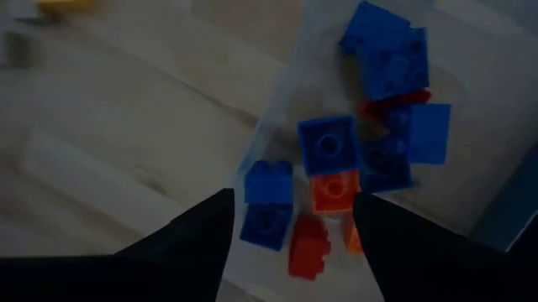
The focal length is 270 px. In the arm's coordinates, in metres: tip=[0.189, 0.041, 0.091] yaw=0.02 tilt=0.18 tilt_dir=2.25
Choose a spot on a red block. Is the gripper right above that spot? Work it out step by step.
Red block: at (311, 244)
Spot straight below the gripper: (299, 163)
Gap right in the image ~ 0.010 m
Gap up in the image ~ -0.058 m
Image right, in the arm's axes = (cos(yaw), sin(yaw)) = (cos(0.02), sin(0.02)) = (1.000, 0.020)
Image up, in the arm's axes = (-sin(yaw), cos(yaw)) = (-0.020, 1.000)
Move = gap right * image right + gap up * image up = 0.010 * (1.000, 0.020) + (-0.058) * (-0.020, 1.000) = (0.011, -0.058) m
Target = tip + move = (0.189, 0.041) + (0.011, -0.058) = (0.200, -0.017) m
Distance to move = sqrt(0.011**2 + (-0.058)**2) = 0.059 m
Lined up (within 0.02 m)? 0.059 >= 0.02, so no
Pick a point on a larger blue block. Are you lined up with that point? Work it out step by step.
Larger blue block: at (267, 179)
Spot straight below the gripper: (299, 163)
Gap right in the image ~ -0.020 m
Gap up in the image ~ -0.014 m
Image right, in the arm's axes = (cos(yaw), sin(yaw)) = (cos(0.02), sin(0.02)) = (1.000, 0.020)
Image up, in the arm's axes = (-sin(yaw), cos(yaw)) = (-0.020, 1.000)
Move = gap right * image right + gap up * image up = -0.020 * (1.000, 0.020) + (-0.014) * (-0.020, 1.000) = (-0.020, -0.014) m
Target = tip + move = (0.189, 0.041) + (-0.020, -0.014) = (0.169, 0.027) m
Distance to move = sqrt((-0.020)**2 + (-0.014)**2) = 0.024 m
Lined up (within 0.02 m)? 0.024 >= 0.02, so no
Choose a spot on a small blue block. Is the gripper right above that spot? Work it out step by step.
Small blue block: at (328, 134)
Spot straight below the gripper: (299, 163)
Gap right in the image ~ 0.016 m
Gap up in the image ~ 0.018 m
Image right, in the arm's axes = (cos(yaw), sin(yaw)) = (cos(0.02), sin(0.02)) = (1.000, 0.020)
Image up, in the arm's axes = (-sin(yaw), cos(yaw)) = (-0.020, 1.000)
Move = gap right * image right + gap up * image up = 0.016 * (1.000, 0.020) + 0.018 * (-0.020, 1.000) = (0.016, 0.018) m
Target = tip + move = (0.189, 0.041) + (0.016, 0.018) = (0.205, 0.059) m
Distance to move = sqrt(0.016**2 + 0.018**2) = 0.024 m
Lined up (within 0.02 m)? 0.024 >= 0.02, so no
